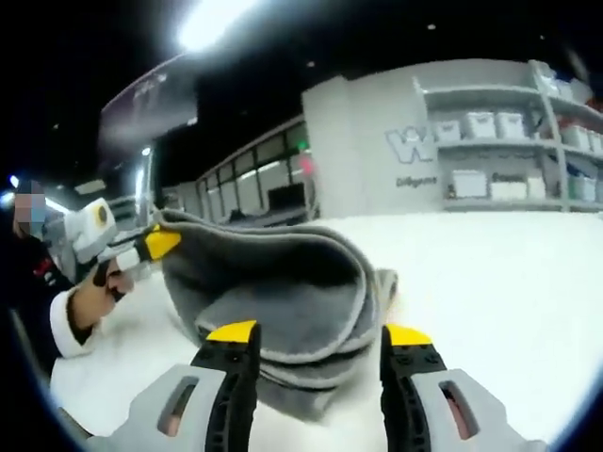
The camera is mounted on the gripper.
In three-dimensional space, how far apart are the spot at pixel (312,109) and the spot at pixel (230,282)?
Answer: Roughly 2.99m.
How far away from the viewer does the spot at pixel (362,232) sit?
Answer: Roughly 0.63m.
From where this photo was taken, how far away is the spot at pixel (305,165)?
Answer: Roughly 2.68m.
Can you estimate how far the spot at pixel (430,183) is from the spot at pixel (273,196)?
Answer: Roughly 2.86m.
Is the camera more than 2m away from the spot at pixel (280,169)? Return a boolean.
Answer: True
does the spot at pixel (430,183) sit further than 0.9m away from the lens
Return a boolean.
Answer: True
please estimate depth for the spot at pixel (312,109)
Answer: Roughly 2.53m.
